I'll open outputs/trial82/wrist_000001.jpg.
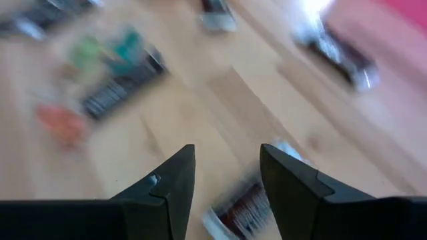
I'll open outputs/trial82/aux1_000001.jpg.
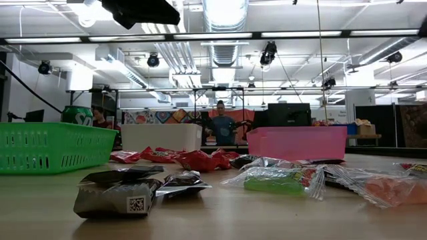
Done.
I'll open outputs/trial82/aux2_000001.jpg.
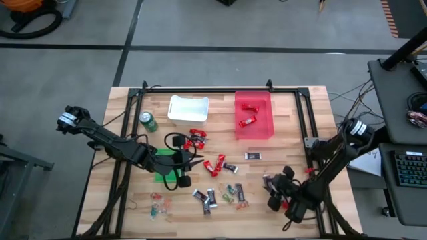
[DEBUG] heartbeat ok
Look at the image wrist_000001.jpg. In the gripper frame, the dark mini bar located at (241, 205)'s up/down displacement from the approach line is 48 mm down.
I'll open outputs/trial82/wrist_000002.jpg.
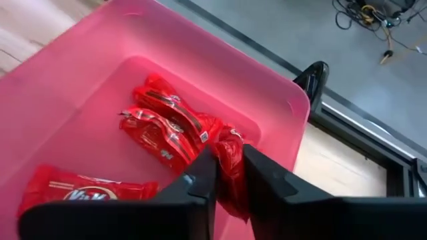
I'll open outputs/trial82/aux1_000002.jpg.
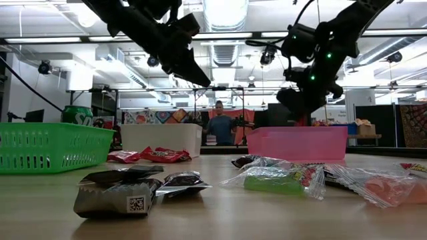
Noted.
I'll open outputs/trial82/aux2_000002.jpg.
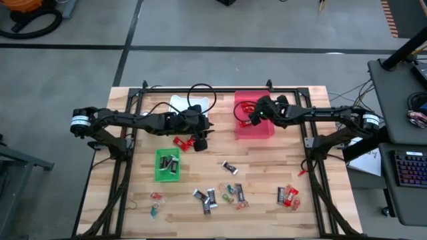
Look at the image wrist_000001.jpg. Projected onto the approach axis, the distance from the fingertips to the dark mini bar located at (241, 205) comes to 17 mm.
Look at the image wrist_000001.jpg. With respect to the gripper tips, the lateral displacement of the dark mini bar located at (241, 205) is 9 mm right.
